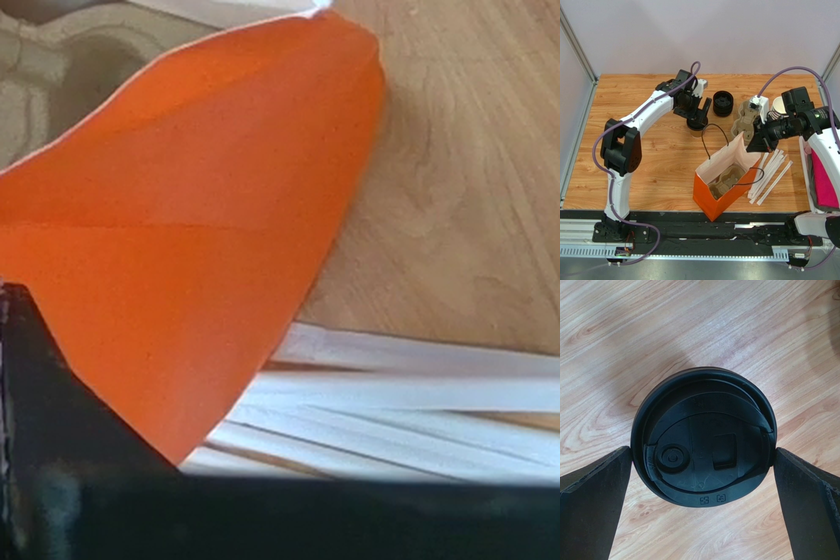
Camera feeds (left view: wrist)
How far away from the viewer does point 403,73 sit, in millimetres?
Looks like 376 mm.
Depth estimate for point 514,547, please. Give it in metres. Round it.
Depth: 0.04 m.
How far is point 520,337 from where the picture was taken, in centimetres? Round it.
38 cm, roughly.
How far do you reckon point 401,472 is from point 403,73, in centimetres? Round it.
Best guess: 13 cm.
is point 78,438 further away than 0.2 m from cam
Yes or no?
no
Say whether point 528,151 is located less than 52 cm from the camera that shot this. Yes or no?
yes
